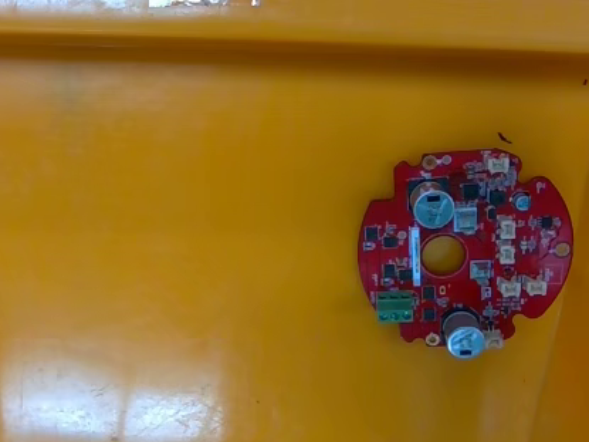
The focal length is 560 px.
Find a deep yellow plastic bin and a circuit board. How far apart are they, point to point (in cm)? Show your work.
Deep yellow plastic bin: at (178, 91), depth ≈ 22.5 cm
Circuit board: at (514, 245), depth ≈ 23.6 cm
Difference across the image ≈ 15.4 cm
Depth difference = 23.6 − 22.5 = 1.1 cm
Total distance = √(difference across the image² + depth difference²) = √(15.4² + 1.1²) = 15.4 cm
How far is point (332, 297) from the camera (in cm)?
25.8
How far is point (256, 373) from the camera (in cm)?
27.1
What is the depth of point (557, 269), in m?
0.240
